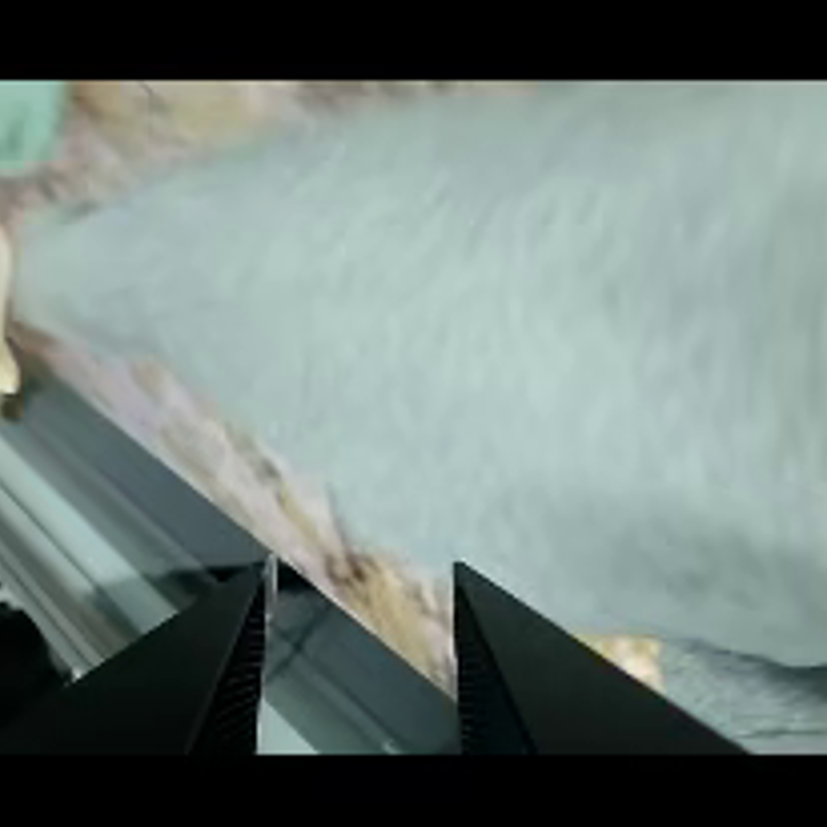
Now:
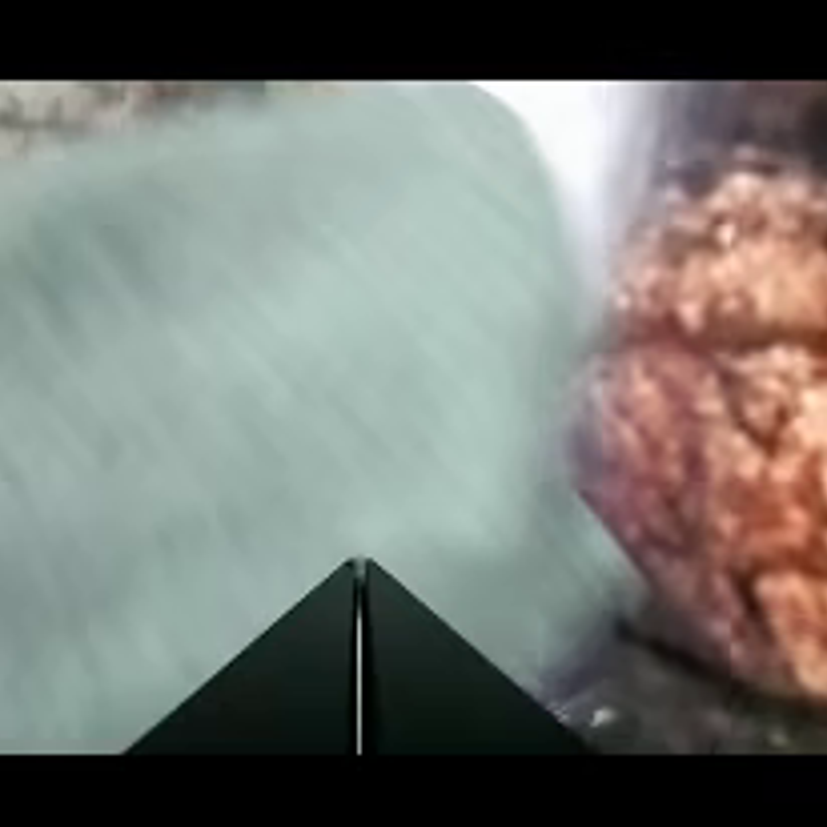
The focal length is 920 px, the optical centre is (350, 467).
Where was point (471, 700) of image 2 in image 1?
on the gripper
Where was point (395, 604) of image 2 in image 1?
on the gripper
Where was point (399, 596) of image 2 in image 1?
on the gripper
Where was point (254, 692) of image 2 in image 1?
on the gripper
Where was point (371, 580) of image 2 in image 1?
on the gripper
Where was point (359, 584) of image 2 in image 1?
on the gripper
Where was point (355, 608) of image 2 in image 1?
on the gripper
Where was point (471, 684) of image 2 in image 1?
on the gripper
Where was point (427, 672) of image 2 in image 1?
on the gripper
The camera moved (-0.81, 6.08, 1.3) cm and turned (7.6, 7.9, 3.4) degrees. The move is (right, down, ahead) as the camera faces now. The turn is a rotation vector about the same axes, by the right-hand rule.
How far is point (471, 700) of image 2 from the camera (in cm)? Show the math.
In image 1: it moves with the camera, so can't triangulate
Estimated depth ≈ 13.7 cm
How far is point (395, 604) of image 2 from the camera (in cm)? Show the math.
In image 1: it moves with the camera, so can't triangulate
Estimated depth ≈ 17.5 cm
